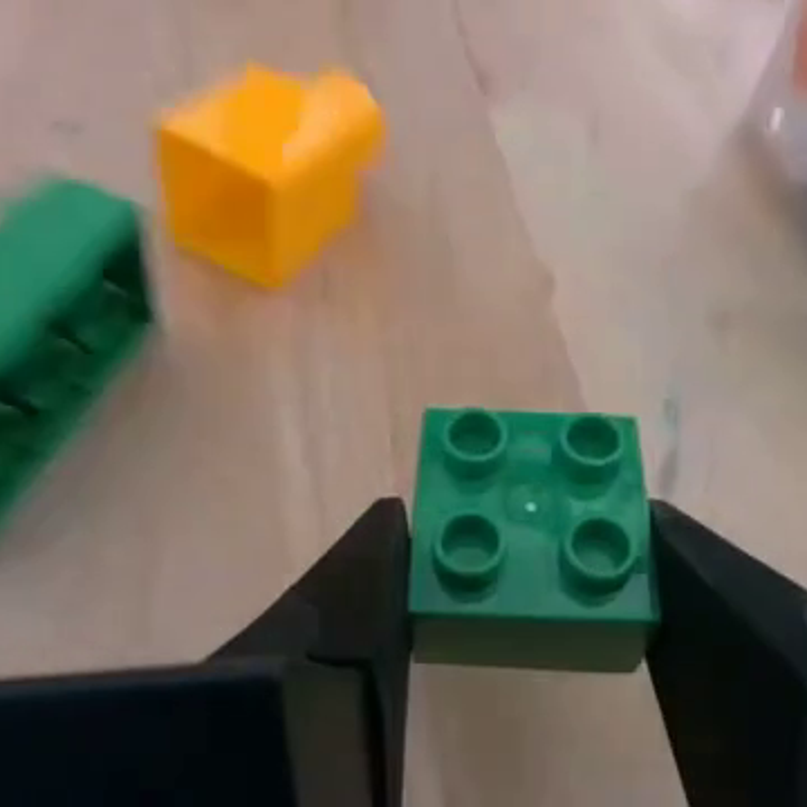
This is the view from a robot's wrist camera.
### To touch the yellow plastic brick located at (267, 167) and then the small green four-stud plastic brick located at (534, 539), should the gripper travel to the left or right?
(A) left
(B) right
(B)

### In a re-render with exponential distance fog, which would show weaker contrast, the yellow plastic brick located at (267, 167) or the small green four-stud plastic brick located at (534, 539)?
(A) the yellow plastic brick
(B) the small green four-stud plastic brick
(A)

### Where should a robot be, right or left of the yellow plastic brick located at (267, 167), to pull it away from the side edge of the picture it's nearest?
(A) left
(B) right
(B)

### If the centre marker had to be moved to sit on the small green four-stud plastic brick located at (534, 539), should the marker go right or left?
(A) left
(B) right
(B)

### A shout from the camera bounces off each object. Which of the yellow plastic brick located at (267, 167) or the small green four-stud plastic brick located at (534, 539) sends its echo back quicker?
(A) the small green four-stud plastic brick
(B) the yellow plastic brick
(A)

